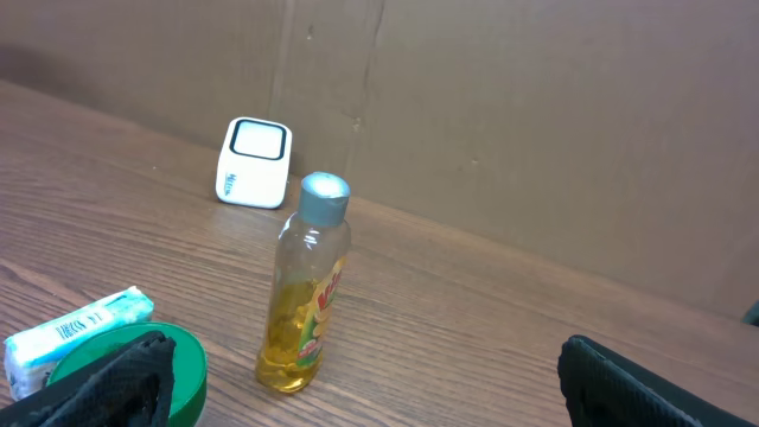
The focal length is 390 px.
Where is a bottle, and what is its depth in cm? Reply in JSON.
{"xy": [314, 236], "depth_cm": 23.9}
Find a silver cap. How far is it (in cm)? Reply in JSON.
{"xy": [325, 190], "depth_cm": 23.4}
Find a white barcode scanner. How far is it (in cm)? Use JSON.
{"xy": [254, 158], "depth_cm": 51.1}
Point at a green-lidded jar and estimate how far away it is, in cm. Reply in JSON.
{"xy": [191, 362], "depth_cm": 19.4}
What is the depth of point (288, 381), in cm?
28.1
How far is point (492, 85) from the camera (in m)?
0.548
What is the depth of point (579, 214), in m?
0.586
